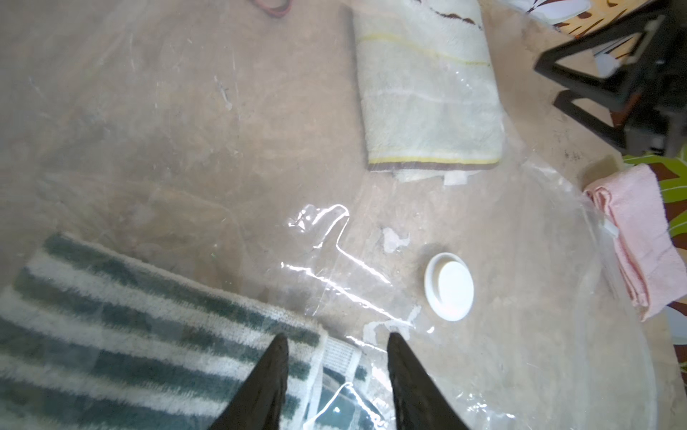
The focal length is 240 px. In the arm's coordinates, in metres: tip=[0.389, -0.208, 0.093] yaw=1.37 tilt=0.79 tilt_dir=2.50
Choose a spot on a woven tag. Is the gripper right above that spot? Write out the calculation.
Woven tag: at (336, 353)
Spot straight below the gripper: (302, 319)
Offset right in the image: about 0.025 m
Offset up in the image: about -0.022 m
Image right, in the arm's axes = (cos(yaw), sin(yaw)) = (cos(1.37), sin(1.37)) = (0.199, 0.980)
Image up, in the arm's axes = (-sin(yaw), cos(yaw)) = (-0.980, 0.199)
Move = offset right * image right + offset up * image up = 0.025 * (0.199, 0.980) + (-0.022) * (-0.980, 0.199) = (0.027, 0.020) m
New position = tip + move = (0.389, -0.208) + (0.027, 0.020) = (0.416, -0.188) m
Length of the move = sqrt(0.027^2 + 0.020^2) = 0.034 m
Lined up (within 0.02 m)? 0.034 >= 0.02, so no
